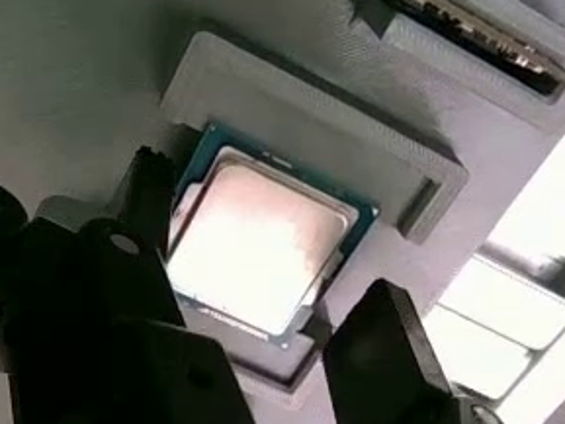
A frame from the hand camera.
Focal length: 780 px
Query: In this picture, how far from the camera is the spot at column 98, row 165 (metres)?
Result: about 0.158 m
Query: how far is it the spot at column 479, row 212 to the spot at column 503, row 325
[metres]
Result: about 0.036 m
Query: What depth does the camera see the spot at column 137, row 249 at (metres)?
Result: about 0.117 m
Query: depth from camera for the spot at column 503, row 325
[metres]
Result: about 0.190 m
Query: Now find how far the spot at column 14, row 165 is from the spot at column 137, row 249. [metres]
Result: about 0.054 m
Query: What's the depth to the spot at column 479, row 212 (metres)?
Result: about 0.169 m
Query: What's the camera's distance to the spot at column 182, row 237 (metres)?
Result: about 0.151 m
